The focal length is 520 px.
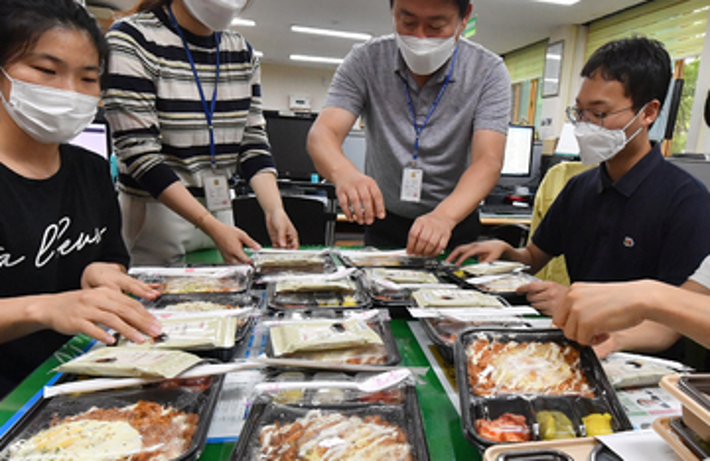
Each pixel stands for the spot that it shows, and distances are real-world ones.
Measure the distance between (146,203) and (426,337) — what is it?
1388mm

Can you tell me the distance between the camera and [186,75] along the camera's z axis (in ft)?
6.84

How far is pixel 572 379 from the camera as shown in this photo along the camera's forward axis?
0.89m

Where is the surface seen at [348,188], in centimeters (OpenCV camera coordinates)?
(0, -14, 188)

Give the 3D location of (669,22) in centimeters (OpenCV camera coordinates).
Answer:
(415, -274, 657)

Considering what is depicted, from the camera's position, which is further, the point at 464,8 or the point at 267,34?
the point at 267,34

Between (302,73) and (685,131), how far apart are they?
12305mm

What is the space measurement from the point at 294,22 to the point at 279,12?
2.34 feet

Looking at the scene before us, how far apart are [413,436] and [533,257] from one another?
1.64 metres

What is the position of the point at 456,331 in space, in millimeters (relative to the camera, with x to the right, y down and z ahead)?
(229, 226, 1119)

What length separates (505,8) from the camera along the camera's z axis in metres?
8.09

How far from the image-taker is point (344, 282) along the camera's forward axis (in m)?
1.50

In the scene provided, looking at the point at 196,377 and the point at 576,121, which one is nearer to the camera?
the point at 196,377

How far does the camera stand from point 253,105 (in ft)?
7.72

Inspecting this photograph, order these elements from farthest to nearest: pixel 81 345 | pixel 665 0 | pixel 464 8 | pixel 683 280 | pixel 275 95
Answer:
pixel 275 95
pixel 665 0
pixel 464 8
pixel 683 280
pixel 81 345

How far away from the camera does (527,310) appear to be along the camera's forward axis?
1.19 metres

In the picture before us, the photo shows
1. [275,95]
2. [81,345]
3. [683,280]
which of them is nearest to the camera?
[81,345]

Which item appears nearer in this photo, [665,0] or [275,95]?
[665,0]

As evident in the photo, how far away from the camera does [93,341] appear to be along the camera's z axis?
128 centimetres

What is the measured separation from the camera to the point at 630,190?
1810 millimetres

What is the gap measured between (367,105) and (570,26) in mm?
7801

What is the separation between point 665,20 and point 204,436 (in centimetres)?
793

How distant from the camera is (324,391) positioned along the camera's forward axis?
905 millimetres
